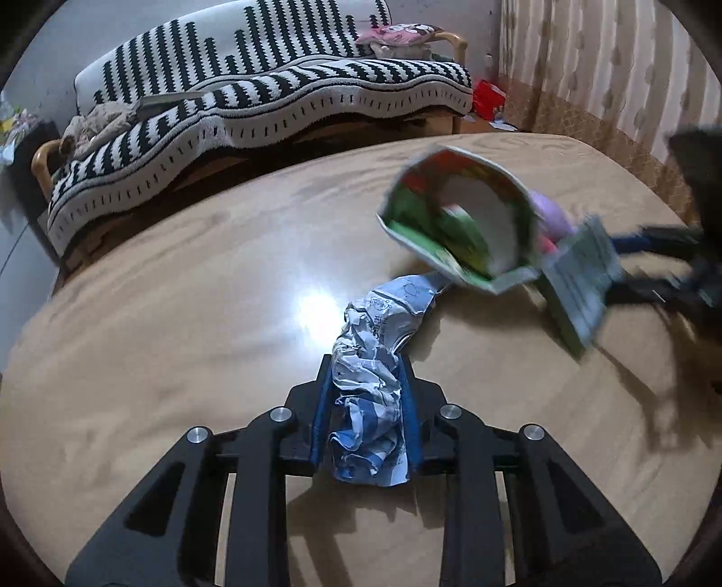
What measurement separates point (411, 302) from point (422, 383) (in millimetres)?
44

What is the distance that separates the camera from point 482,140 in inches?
12.45

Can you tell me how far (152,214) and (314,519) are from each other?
856mm

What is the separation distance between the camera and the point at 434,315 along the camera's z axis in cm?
14.8

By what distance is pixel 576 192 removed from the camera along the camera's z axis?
24.5cm

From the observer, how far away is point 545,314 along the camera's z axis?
14.4cm

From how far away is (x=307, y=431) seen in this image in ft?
0.234

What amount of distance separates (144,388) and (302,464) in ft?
0.419

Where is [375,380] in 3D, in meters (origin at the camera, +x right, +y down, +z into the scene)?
(0.004, 0.031, 0.095)

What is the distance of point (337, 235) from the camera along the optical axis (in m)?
0.191

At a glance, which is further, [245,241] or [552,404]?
[245,241]

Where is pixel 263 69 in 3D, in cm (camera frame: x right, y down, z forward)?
(-41.7, -93.7, 82.6)

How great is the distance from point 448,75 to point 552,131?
4.279 ft

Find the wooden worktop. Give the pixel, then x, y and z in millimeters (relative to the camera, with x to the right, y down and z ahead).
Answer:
(181, 316), at (-117, 15, 151)

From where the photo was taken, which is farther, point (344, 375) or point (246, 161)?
point (246, 161)

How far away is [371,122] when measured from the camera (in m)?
0.789

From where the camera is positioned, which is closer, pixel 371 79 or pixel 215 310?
pixel 215 310

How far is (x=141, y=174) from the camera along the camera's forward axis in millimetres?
515

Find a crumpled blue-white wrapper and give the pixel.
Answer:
[375, 388]
